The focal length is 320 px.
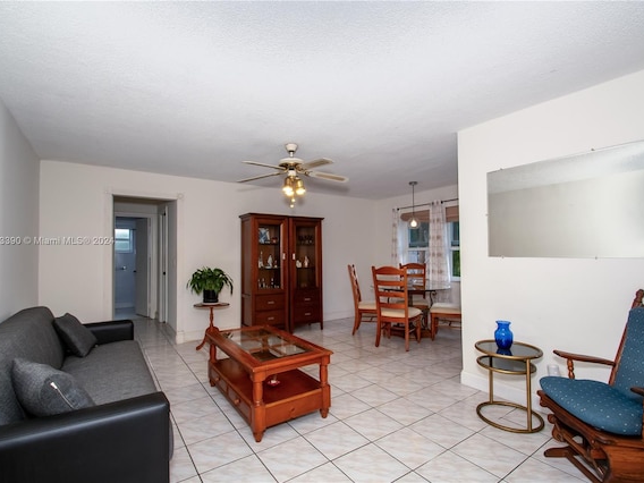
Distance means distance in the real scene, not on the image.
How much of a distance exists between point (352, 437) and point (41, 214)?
416 cm

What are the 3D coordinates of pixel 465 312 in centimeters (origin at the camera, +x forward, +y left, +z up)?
(293, -134, -66)

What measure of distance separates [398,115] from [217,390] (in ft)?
9.40

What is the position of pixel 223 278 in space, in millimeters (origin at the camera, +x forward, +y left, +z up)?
(4537, 1375, -520)

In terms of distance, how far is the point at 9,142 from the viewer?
2.54 metres

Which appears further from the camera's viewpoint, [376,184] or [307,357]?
[376,184]

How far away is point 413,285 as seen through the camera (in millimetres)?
4892

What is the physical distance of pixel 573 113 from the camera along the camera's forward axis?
2252 millimetres

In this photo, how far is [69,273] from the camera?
394 cm

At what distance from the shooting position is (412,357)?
12.2 feet

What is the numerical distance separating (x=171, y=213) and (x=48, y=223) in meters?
1.46

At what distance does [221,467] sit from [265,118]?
2457 mm

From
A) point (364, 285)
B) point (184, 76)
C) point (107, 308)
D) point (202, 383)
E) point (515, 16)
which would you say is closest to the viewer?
point (515, 16)

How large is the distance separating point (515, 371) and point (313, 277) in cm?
359

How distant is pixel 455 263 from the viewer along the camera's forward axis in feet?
17.7

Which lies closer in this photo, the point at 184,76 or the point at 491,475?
the point at 491,475

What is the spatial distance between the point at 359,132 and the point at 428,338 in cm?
320

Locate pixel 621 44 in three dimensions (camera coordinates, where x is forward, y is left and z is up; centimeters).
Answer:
(171, -167, 109)

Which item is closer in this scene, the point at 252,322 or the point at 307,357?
the point at 307,357

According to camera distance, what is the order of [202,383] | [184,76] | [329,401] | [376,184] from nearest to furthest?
[184,76], [329,401], [202,383], [376,184]

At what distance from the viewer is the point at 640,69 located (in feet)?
6.41

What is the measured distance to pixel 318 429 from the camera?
7.34 ft

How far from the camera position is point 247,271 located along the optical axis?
481cm
